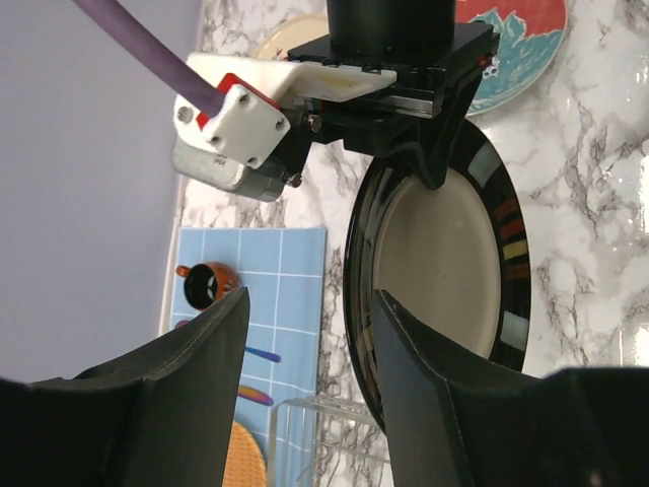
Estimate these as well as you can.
farther of the spot at pixel (x=152, y=237) and the orange woven disc near (x=248, y=462) = The spot at pixel (x=152, y=237).
farther of the spot at pixel (x=277, y=329) and the spot at pixel (x=159, y=209) = The spot at pixel (x=159, y=209).
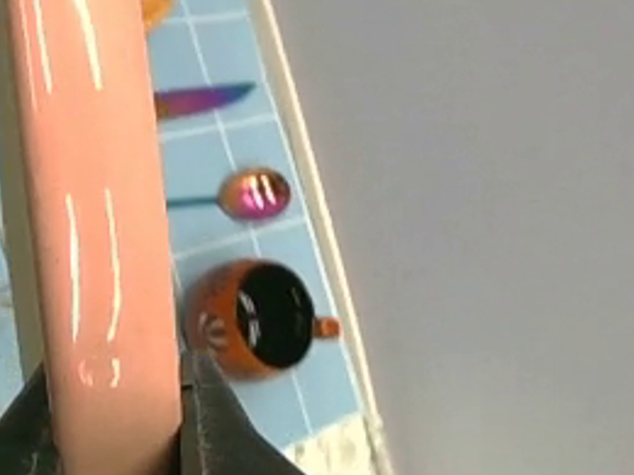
farther of the dark red cup near (x=264, y=320) and the spot at pixel (x=242, y=427) = The dark red cup near (x=264, y=320).
farther of the spoon near (x=247, y=193) and the pink plate near (x=59, y=93) = The spoon.
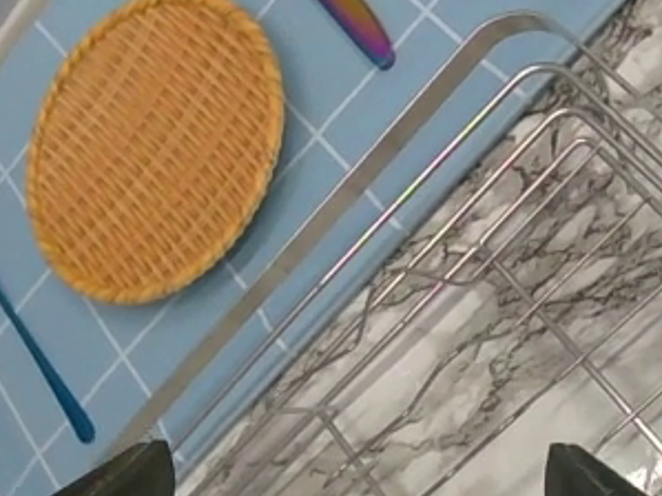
farther of the spot at pixel (x=437, y=481) and the orange woven disc near (x=156, y=147) = The orange woven disc near (x=156, y=147).
farther of the spot at pixel (x=658, y=102) and the spot at pixel (x=207, y=114) = The spot at pixel (x=207, y=114).
